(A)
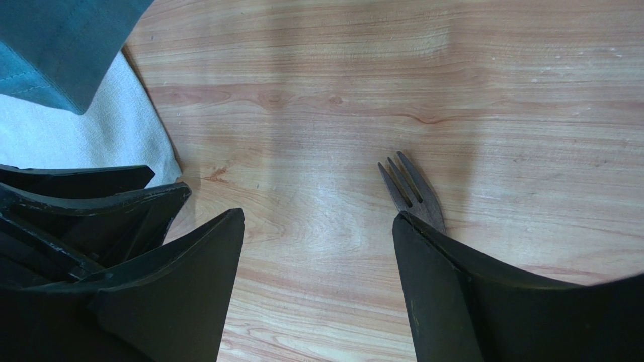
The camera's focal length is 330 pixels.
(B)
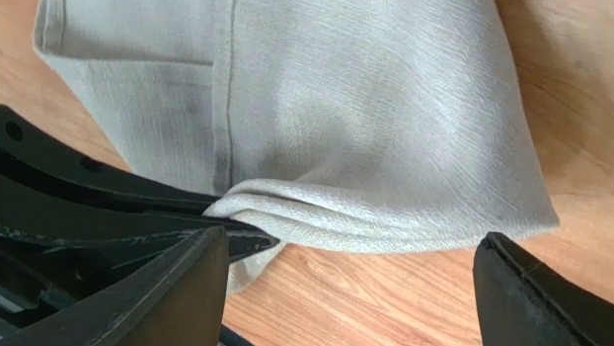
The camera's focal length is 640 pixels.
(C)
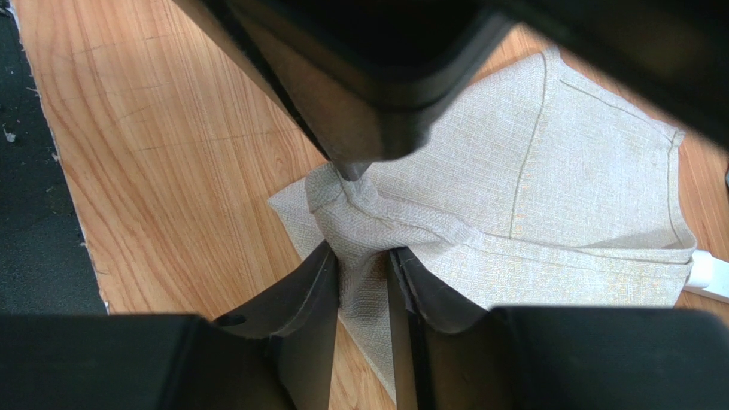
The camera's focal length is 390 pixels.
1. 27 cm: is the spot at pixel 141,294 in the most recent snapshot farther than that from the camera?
No
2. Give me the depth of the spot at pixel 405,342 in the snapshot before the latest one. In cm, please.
Its depth is about 27.7 cm.
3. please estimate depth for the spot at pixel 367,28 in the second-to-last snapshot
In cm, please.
Close to 22.6 cm.
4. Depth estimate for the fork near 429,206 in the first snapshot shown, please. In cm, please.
That's 19.9 cm.
